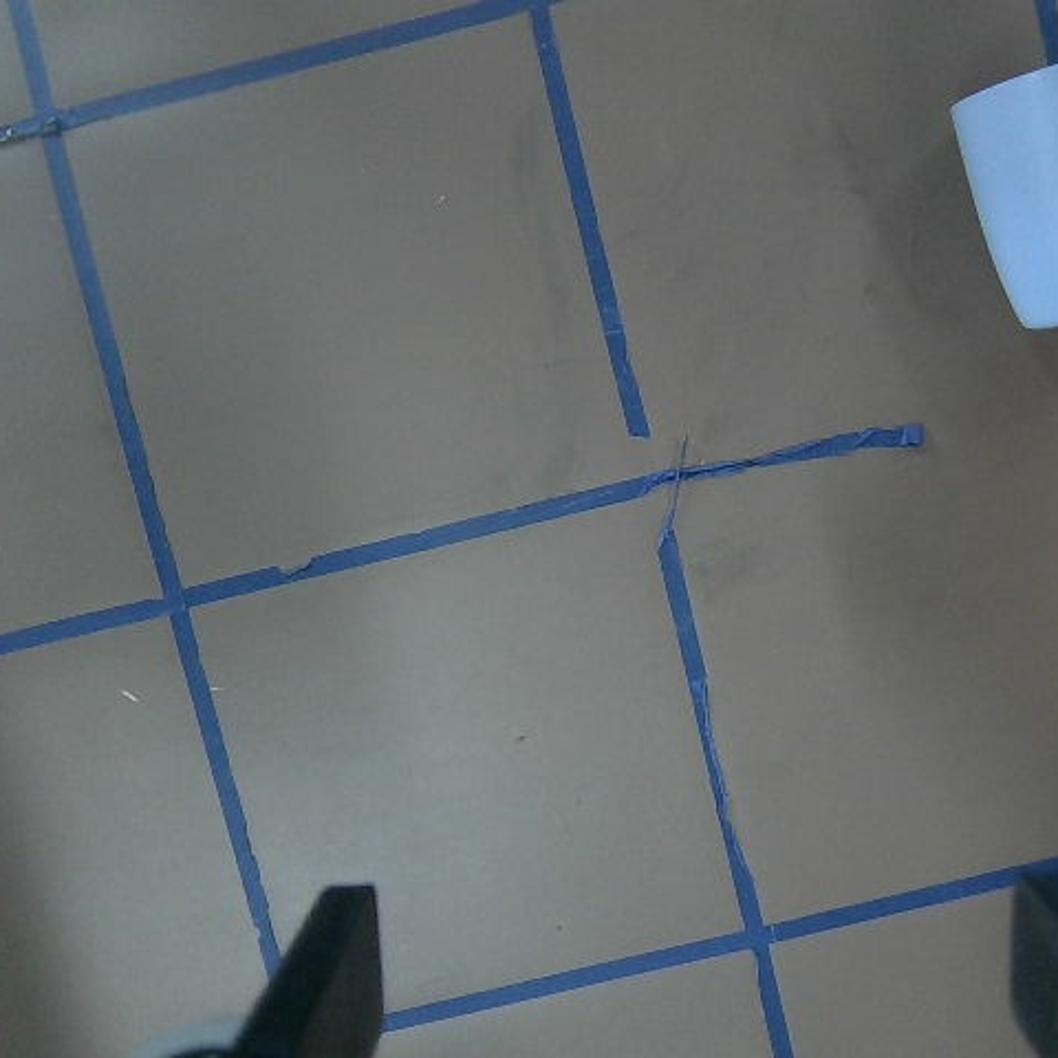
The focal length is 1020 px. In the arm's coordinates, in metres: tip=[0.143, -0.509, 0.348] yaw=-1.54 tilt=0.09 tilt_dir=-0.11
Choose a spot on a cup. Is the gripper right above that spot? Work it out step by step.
Cup: at (1056, 155)
Going straight down, the gripper lands at: (636, 635)
Error right in the image ≈ 0.178 m
Error up in the image ≈ 0.205 m
Image right, in the arm's axes = (cos(yaw), sin(yaw)) = (cos(-1.54), sin(-1.54)) = (0.031, -1.000)
Image up, in the arm's axes = (-sin(yaw), cos(yaw)) = (1.000, 0.031)
Move = error right · image right + error up · image up = 0.178 · (0.031, -1.000) + 0.205 · (1.000, 0.031) = (0.211, -0.172) m
New position = tip + move = (0.143, -0.509) + (0.211, -0.172) = (0.354, -0.681) m
Distance to move = √(0.211² + (-0.172)²) = 0.272 m
Lined up (within 0.02 m)? 0.272 ≥ 0.02, so no
